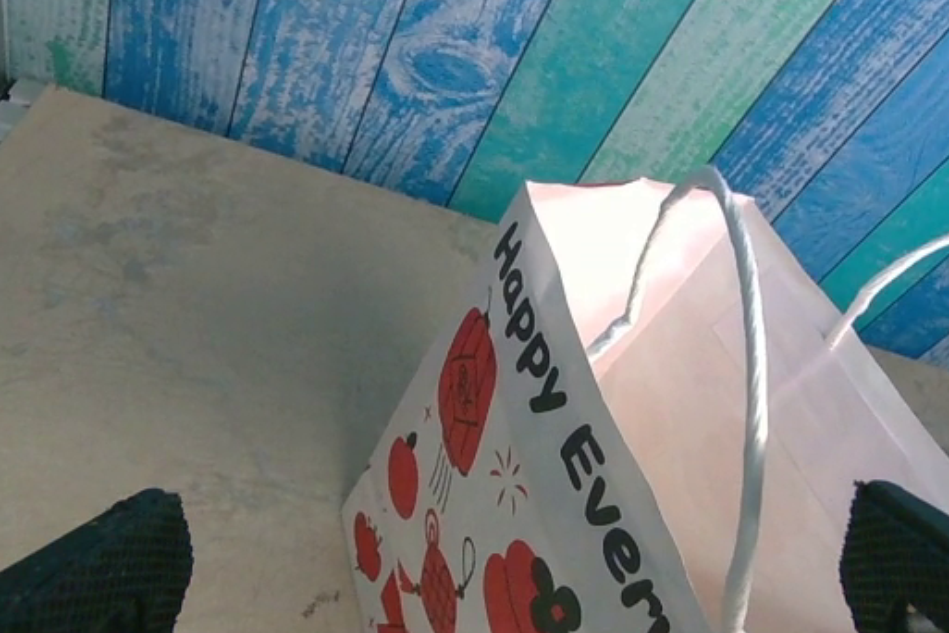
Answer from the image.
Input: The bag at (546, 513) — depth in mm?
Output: The z-distance from the camera to the bag is 204 mm.
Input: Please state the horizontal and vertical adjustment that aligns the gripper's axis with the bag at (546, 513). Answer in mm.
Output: The sideways and vertical offset from the gripper's axis to the bag at (546, 513) is 9 mm to the right and 81 mm down.
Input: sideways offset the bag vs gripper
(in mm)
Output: Measured sideways from the fingers, the position of the bag is 9 mm to the right.
